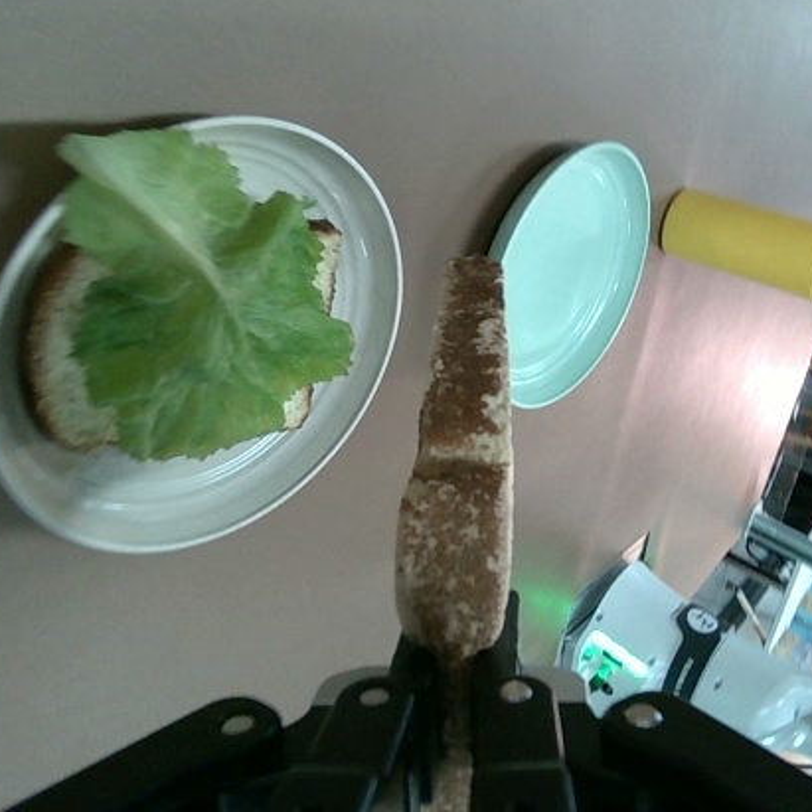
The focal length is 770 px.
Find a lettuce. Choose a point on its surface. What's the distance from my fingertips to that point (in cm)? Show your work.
Where the fingertips would meet: at (465, 636), depth ≈ 16.4 cm
Lettuce: at (192, 299), depth ≈ 29.9 cm
Ahead = object depth - fingertip depth = 29.9 - 16.4 = 13.5 cm
Right of the fingertips ≈ -11.6 cm
Down from the fingertips ≈ -8.1 cm
Straight-line distance = √(ahead² + right² + down²) = √(13.5² + (-11.6)² + (-8.1)²) = 19.6 cm
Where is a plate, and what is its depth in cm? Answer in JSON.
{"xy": [374, 240], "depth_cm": 39.5}
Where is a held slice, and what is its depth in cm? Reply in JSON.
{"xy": [459, 457], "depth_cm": 14.5}
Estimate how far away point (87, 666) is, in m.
0.370
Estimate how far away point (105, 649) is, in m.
0.375
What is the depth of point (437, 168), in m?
0.441
